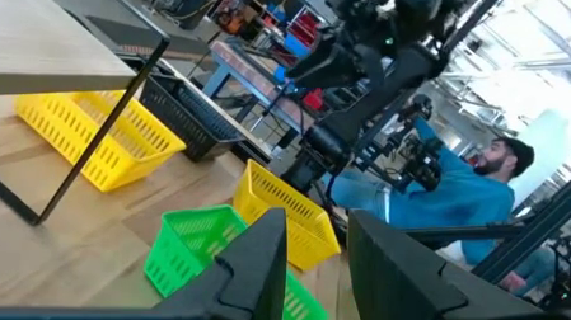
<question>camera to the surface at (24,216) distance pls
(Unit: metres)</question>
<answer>0.316 metres</answer>
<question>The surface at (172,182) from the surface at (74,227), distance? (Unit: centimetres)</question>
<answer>18.4 centimetres</answer>
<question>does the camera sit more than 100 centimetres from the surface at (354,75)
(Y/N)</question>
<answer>N</answer>
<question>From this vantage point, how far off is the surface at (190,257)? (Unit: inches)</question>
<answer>13.0 inches</answer>
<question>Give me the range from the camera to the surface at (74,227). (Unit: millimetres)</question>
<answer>343 millimetres</answer>
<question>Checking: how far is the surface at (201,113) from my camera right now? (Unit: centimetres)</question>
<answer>72.2 centimetres</answer>
